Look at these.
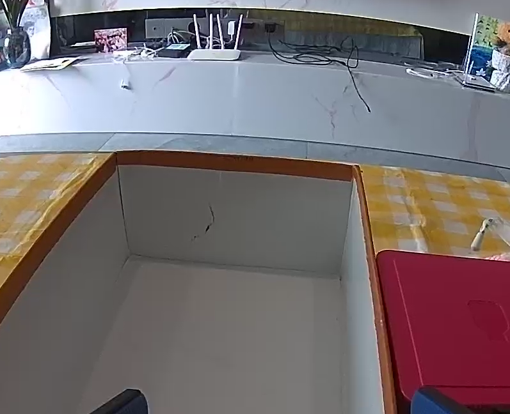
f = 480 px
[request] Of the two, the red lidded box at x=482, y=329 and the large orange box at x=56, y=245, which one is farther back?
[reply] large orange box
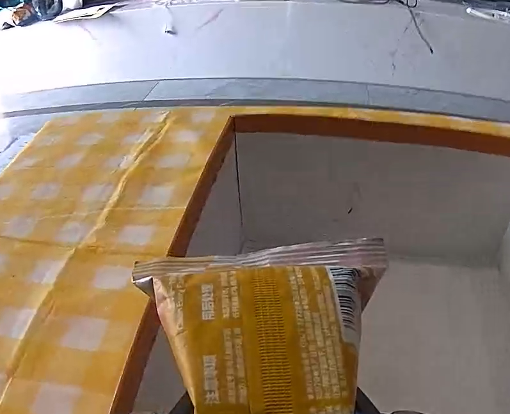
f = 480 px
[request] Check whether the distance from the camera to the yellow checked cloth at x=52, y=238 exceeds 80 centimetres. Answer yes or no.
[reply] no
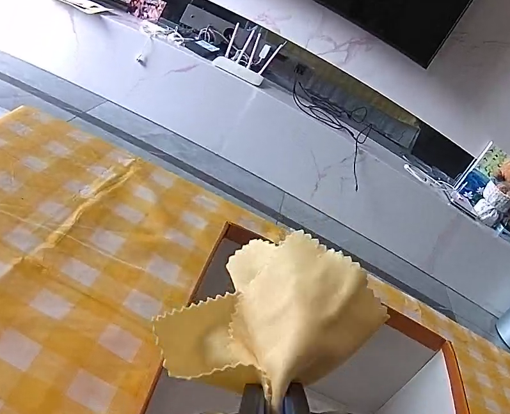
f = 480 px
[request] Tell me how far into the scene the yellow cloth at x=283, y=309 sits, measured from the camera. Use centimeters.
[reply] 14.7
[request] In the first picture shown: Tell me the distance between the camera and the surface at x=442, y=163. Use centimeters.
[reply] 176.1
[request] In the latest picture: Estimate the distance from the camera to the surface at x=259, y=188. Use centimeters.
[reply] 176.1
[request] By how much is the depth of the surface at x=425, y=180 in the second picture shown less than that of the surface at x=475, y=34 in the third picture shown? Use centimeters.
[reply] 138.7
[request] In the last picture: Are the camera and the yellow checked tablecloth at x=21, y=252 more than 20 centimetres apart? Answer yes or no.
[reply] yes
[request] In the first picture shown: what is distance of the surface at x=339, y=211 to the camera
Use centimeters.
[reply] 40.4
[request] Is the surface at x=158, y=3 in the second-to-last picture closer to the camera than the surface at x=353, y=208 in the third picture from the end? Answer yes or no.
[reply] no
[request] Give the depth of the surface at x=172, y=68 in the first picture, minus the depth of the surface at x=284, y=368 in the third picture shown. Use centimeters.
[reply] 162.9
